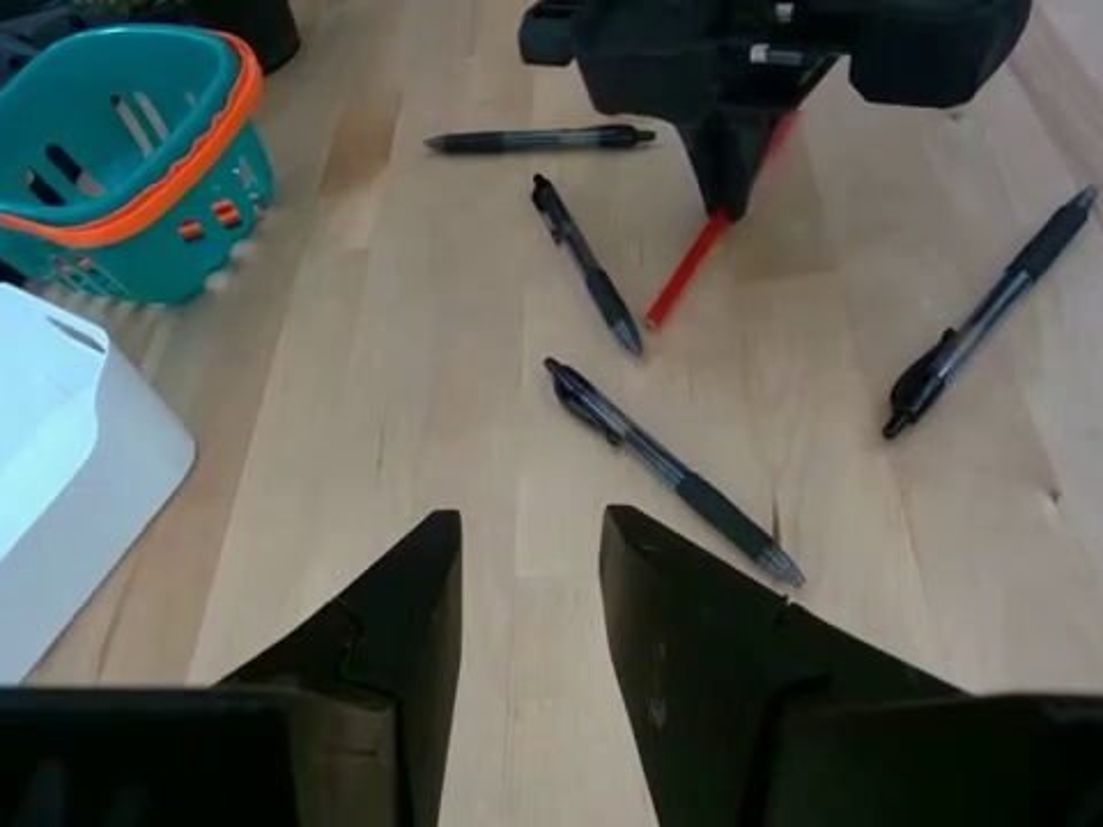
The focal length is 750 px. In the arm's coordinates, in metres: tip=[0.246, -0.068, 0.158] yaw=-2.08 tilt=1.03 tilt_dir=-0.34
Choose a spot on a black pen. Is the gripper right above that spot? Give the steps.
Black pen: at (561, 226)
Spot straight below the gripper: (624, 793)
Offset right in the picture ≈ 0.006 m, ignoring height (the point only appears left of the landing spot because of the viewpoint)
Offset up in the picture ≈ 0.264 m
Picture right, in the arm's axes = (cos(yaw), sin(yaw)) = (cos(-2.08), sin(-2.08)) = (-0.487, -0.873)
Picture up, in the arm's axes = (-sin(yaw), cos(yaw)) = (0.873, -0.487)
Move = offset right * picture right + offset up * picture up = 0.006 * (-0.487, -0.873) + 0.264 * (0.873, -0.487) = (0.228, -0.134) m
Goal = tip + move = (0.246, -0.068) + (0.228, -0.134) = (0.474, -0.202) m
Length of the move = sqrt(0.228^2 + (-0.134)^2) = 0.264 m
Lined up (within 0.02 m)? 0.264 >= 0.02, so no
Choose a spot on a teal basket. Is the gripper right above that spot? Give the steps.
Teal basket: at (148, 205)
Spot straight below the gripper: (624, 793)
Offset right in the picture ≈ -0.199 m
Offset up in the picture ≈ 0.272 m
Picture right, in the arm's axes = (cos(yaw), sin(yaw)) = (cos(-2.08), sin(-2.08)) = (-0.487, -0.873)
Picture up, in the arm's axes = (-sin(yaw), cos(yaw)) = (0.873, -0.487)
Move = offset right * picture right + offset up * picture up = -0.199 * (-0.487, -0.873) + 0.272 * (0.873, -0.487) = (0.334, 0.041) m
Goal = tip + move = (0.246, -0.068) + (0.334, 0.041) = (0.580, -0.027) m
Length of the move = sqrt(0.334^2 + 0.041^2) = 0.337 m
Lined up (within 0.02 m)? 0.337 >= 0.02, so no
